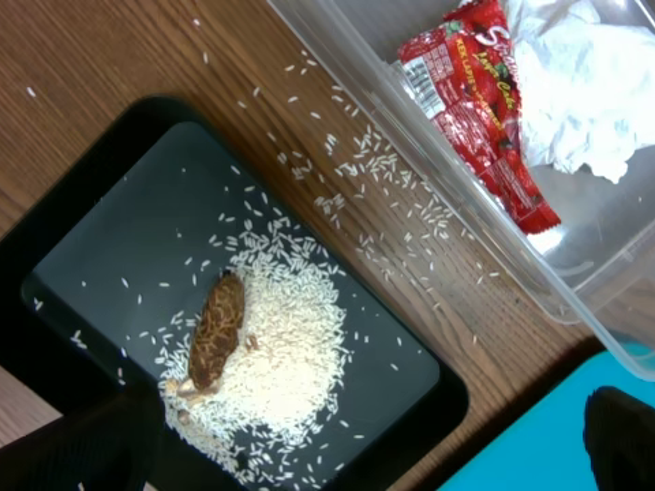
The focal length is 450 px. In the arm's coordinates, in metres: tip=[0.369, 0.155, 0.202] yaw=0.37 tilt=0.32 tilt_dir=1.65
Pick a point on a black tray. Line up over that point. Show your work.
Black tray: at (124, 217)
Where the gripper would land: (348, 252)
Offset right in the picture ≈ -0.142 m
Offset up in the picture ≈ 0.024 m
Picture right, in the arm's axes = (cos(yaw), sin(yaw)) = (cos(0.37), sin(0.37)) = (0.932, 0.362)
Picture up, in the arm's axes = (-sin(yaw), cos(yaw)) = (-0.362, 0.932)
Move = offset right × picture right + offset up × picture up = -0.142 × (0.932, 0.362) + 0.024 × (-0.362, 0.932) = (-0.141, -0.029) m
Goal = tip + move = (0.369, 0.155) + (-0.141, -0.029) = (0.228, 0.126) m
Length of the move = √((-0.141)² + (-0.029)²) = 0.144 m
Lined up already (within 0.02 m)? 0.144 ≥ 0.02, so no
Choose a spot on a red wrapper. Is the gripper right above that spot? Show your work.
Red wrapper: at (459, 62)
Where the gripper would land: (348, 252)
Offset right in the picture ≈ 0.060 m
Offset up in the picture ≈ 0.114 m
Picture right, in the arm's axes = (cos(yaw), sin(yaw)) = (cos(0.37), sin(0.37)) = (0.932, 0.362)
Picture up, in the arm's axes = (-sin(yaw), cos(yaw)) = (-0.362, 0.932)
Move = offset right × picture right + offset up × picture up = 0.060 × (0.932, 0.362) + 0.114 × (-0.362, 0.932) = (0.015, 0.128) m
Goal = tip + move = (0.369, 0.155) + (0.015, 0.128) = (0.384, 0.283) m
Length of the move = √(0.015² + 0.128²) = 0.129 m
Lined up (within 0.02 m)? 0.129 ≥ 0.02, so no
